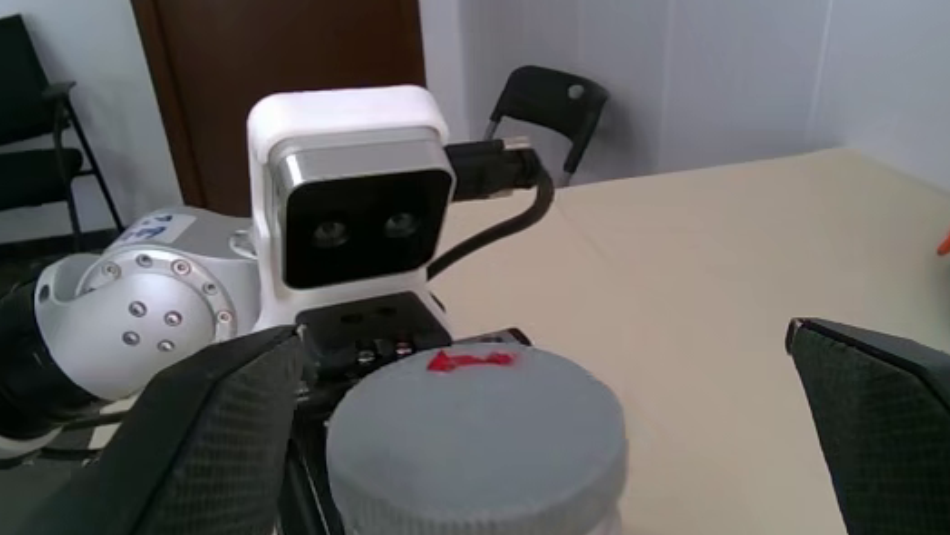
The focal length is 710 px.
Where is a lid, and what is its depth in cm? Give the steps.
Position in the image: (479, 456)
Edges: (329, 467), (625, 443)
Apparent span = √((625 - 329)² + (467 - 443)²) = 297 px
Physical span ≈ 4.3 cm
Distance from the camera = focal length · physical span / apparent span = 710 · 4.3 / 297 = 10.3 cm
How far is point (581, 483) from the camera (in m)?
0.097
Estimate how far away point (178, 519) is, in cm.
6.2
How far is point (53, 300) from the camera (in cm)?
24.7
